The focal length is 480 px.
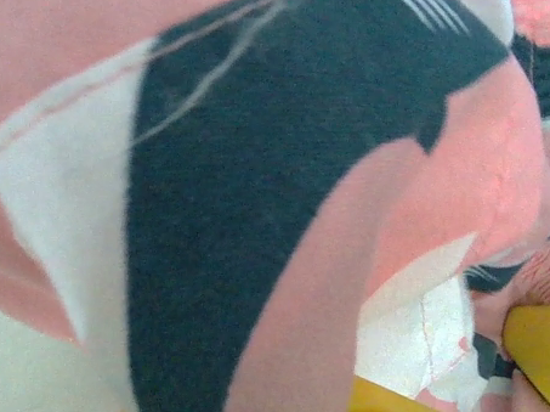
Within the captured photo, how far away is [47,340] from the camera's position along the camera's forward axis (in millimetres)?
188

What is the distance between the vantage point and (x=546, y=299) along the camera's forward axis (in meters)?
0.174

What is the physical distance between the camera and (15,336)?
18.5cm

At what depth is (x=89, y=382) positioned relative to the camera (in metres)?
0.192

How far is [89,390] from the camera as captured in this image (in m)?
0.192

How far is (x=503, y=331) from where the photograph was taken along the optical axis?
187 mm

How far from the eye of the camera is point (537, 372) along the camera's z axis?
0.539 ft

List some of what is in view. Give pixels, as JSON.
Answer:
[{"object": "pink garment", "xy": [254, 152]}]

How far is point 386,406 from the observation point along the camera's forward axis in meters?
0.070
